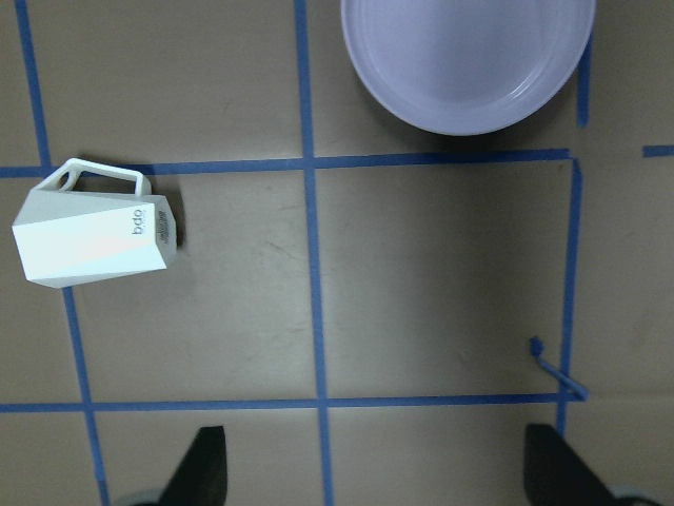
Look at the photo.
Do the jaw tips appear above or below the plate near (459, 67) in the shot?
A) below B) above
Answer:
A)
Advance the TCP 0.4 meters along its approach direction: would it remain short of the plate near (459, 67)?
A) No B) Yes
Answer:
A)
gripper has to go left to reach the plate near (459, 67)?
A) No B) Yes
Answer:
A)
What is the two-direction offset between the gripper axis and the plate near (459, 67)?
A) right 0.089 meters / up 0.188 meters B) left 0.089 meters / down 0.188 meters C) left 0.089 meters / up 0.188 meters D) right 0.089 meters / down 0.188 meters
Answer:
A)
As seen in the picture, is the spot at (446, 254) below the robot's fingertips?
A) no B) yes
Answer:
A)
